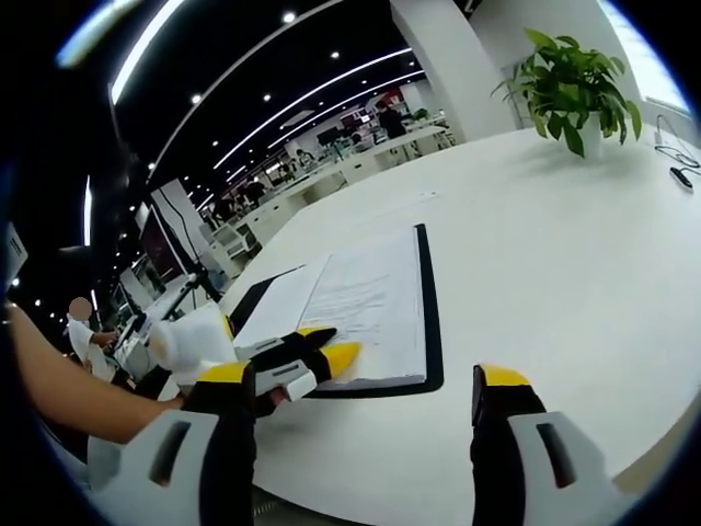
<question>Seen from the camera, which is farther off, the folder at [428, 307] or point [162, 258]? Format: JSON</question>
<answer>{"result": "point [162, 258]"}</answer>
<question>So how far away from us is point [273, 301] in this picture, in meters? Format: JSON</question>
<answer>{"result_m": 0.452}</answer>
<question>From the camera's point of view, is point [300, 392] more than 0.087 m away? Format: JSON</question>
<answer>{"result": true}</answer>
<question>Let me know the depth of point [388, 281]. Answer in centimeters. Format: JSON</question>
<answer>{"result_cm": 31.5}</answer>
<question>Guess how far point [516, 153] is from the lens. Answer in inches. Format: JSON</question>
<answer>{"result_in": 20.6}</answer>
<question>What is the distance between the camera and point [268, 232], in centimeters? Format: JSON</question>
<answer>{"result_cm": 278.2}</answer>
